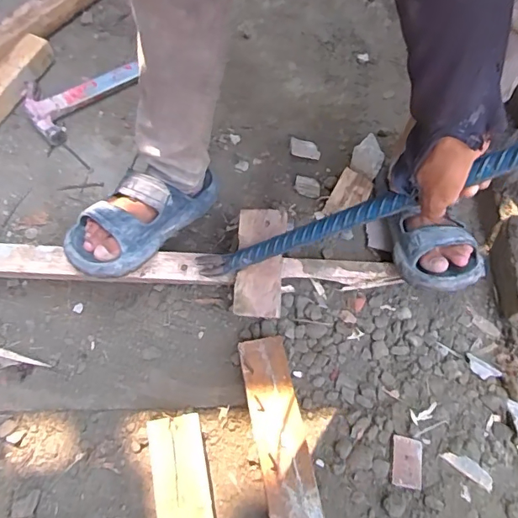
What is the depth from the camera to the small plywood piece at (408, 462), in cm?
60.1
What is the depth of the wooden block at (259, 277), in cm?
65.4
